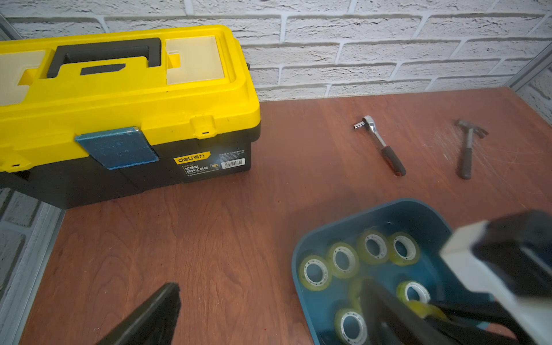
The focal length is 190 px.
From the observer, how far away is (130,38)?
0.272 m

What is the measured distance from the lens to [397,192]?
1.269 ft

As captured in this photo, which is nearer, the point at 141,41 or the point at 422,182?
the point at 141,41

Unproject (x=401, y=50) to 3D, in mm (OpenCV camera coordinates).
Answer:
(306, -282, 457)

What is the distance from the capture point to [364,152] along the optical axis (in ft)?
1.420

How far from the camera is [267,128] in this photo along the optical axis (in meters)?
0.451

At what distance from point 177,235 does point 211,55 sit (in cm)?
26.6

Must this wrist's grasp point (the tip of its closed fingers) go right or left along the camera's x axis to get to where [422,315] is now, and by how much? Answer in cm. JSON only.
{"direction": "right", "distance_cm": 16.0}

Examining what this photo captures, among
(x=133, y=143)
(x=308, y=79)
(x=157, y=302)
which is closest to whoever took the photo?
(x=157, y=302)

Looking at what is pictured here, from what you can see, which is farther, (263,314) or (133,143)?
(263,314)

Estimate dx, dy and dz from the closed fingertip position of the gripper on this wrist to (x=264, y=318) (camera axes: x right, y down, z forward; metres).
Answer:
(-0.011, 0.140, 0.185)

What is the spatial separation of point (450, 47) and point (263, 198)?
569 millimetres

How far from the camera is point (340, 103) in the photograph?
1.637 ft

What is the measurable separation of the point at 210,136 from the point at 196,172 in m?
0.109

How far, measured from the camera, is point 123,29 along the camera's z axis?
0.353 metres

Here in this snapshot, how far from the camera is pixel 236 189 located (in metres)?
0.372

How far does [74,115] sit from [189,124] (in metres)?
0.113

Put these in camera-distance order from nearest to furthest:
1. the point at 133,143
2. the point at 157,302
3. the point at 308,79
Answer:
the point at 157,302, the point at 133,143, the point at 308,79

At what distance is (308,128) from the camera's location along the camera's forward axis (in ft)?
1.498

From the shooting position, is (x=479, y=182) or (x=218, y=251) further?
(x=479, y=182)

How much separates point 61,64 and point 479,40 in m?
0.813

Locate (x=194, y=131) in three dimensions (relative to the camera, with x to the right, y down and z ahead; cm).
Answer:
(-9.9, -5.4, 24.7)

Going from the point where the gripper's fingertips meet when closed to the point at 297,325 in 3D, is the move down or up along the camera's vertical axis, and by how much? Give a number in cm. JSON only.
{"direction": "down", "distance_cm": 14.8}

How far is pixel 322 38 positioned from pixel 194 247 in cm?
46.1

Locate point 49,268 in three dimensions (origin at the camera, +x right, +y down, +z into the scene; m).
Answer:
(-0.342, 0.130, 0.296)

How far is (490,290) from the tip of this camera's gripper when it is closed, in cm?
12.3

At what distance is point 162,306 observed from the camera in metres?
0.073
